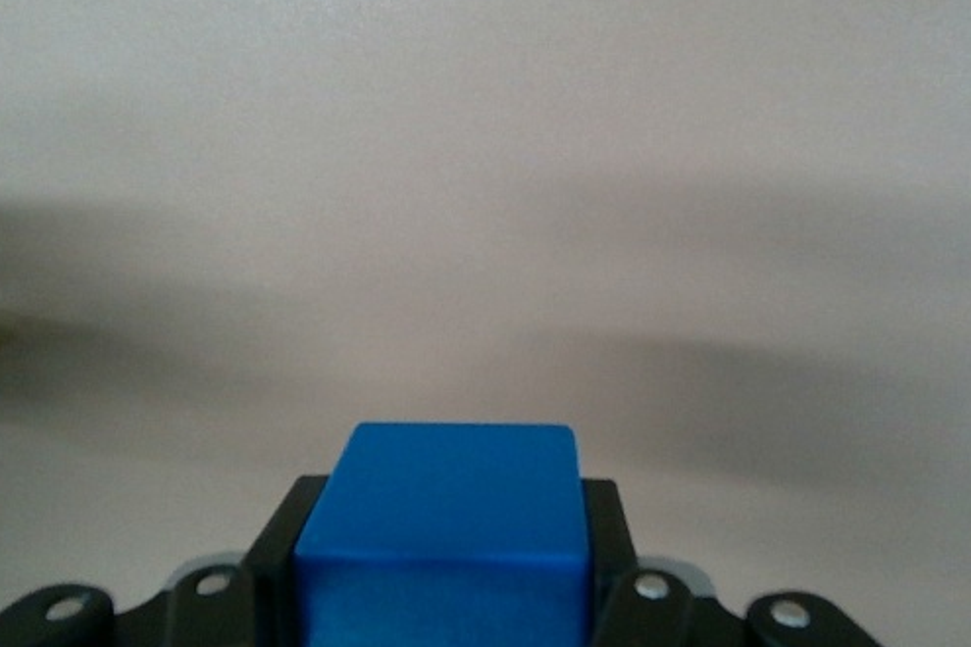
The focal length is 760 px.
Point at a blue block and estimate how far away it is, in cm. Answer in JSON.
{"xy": [442, 546], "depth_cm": 12.8}
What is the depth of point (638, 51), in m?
0.310
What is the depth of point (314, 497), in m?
0.145
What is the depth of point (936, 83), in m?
0.303
